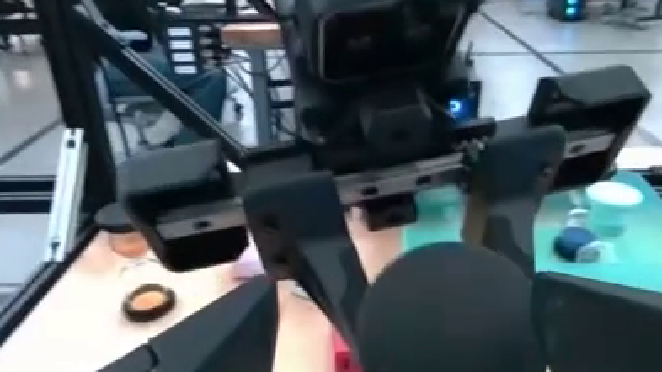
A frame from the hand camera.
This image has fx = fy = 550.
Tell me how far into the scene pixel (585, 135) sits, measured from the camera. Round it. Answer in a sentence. Measured from the camera, pixel (585, 135) is 20 centimeters away.
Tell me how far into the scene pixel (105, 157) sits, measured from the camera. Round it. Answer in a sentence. Measured from the camera, pixel (105, 157) is 65 centimeters away.
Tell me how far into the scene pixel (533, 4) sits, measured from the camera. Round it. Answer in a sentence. Measured from the camera, pixel (533, 4) is 602 centimeters away.
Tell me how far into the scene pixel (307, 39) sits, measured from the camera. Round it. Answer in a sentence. Measured from the camera, pixel (307, 39) is 16 centimeters away.
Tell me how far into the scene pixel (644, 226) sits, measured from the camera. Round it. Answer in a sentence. Measured from the camera, pixel (644, 226) is 50 centimeters away.
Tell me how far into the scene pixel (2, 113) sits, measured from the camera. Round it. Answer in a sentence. Measured from the camera, pixel (2, 113) is 382 centimeters away.
